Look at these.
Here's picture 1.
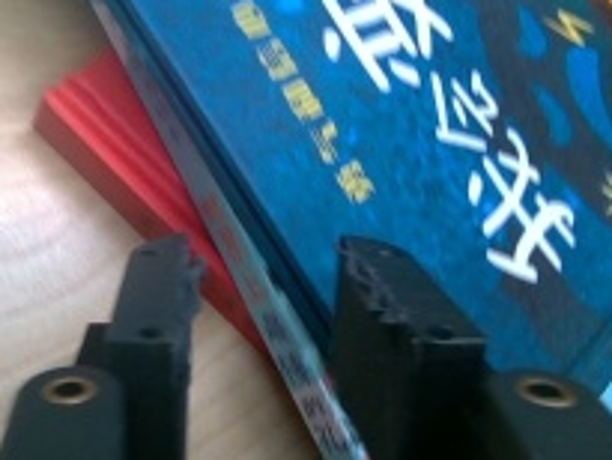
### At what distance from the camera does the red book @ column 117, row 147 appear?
122 millimeters

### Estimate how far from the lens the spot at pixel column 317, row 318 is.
117 millimeters

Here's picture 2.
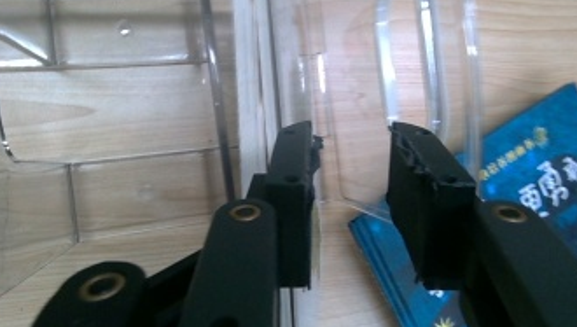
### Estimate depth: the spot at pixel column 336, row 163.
256 millimeters

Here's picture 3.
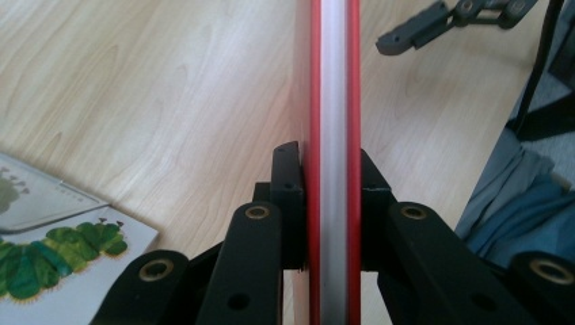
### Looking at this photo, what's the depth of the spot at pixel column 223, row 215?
297 millimeters

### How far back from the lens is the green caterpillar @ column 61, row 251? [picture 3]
213 millimeters

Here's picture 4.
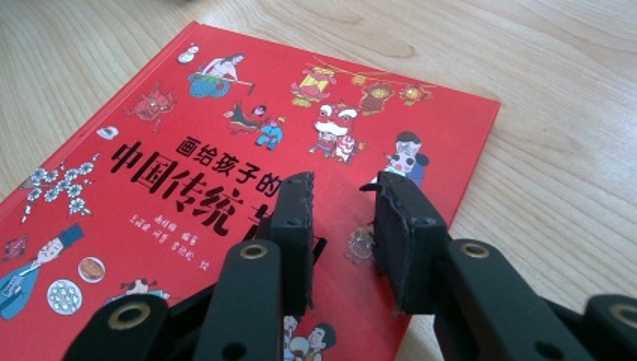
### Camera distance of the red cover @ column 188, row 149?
144 millimeters

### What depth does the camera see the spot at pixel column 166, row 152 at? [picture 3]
290 millimeters

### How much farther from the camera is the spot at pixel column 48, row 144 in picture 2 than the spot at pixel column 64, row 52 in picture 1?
92 millimeters

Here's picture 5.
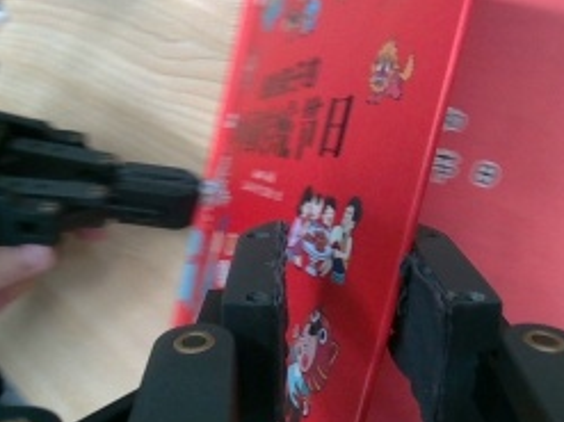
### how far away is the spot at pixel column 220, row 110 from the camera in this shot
250 millimeters

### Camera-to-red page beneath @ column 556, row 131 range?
166 millimeters

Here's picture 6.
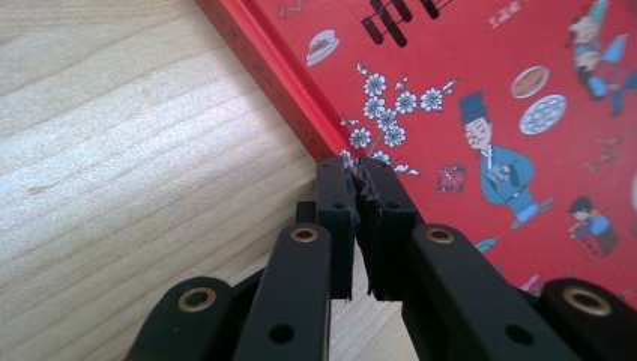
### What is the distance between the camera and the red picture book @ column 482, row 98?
130 millimeters

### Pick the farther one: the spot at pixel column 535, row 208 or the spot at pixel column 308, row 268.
The spot at pixel column 535, row 208

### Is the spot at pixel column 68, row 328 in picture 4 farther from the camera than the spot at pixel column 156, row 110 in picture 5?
No

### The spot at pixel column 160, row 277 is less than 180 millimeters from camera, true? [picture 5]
No

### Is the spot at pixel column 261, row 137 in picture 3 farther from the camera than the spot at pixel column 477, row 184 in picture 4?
Yes

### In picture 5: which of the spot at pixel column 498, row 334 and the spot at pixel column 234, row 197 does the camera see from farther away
The spot at pixel column 234, row 197

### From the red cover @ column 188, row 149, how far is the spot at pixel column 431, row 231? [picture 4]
113 millimeters

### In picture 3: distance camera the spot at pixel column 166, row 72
292 millimeters

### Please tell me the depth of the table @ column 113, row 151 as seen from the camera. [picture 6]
81 millimeters

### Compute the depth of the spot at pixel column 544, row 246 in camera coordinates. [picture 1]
156 millimeters

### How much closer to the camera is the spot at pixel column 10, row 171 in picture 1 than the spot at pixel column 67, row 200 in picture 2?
112 millimeters

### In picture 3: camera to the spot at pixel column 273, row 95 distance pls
310 millimeters

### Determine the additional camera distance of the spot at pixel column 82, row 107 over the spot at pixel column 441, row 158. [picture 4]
67 millimeters

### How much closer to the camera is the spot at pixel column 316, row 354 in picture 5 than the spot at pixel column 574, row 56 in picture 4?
40 millimeters

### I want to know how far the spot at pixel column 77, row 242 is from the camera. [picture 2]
233 millimeters

